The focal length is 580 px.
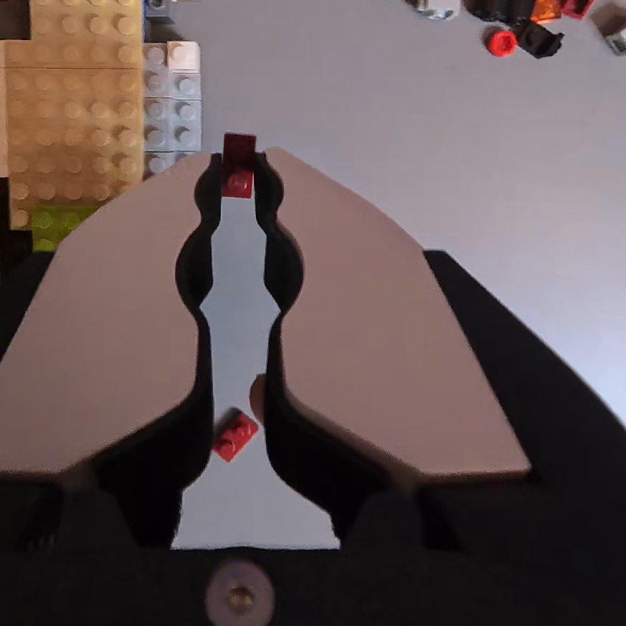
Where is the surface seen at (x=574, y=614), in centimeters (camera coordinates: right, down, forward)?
(2.1, 2.4, 5.8)

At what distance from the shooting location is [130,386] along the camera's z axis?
0.074m

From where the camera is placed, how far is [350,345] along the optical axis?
8.2 centimetres

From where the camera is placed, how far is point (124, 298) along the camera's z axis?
8.4 cm

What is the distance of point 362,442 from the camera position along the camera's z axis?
2.83 inches

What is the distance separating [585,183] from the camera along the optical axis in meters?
0.195

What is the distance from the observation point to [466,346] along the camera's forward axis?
0.084 m

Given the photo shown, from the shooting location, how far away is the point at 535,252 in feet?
0.659

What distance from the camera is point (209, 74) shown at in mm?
172

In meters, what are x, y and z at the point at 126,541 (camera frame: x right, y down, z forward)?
(-0.019, 0.022, 0.062)

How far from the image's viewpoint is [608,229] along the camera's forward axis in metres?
0.201
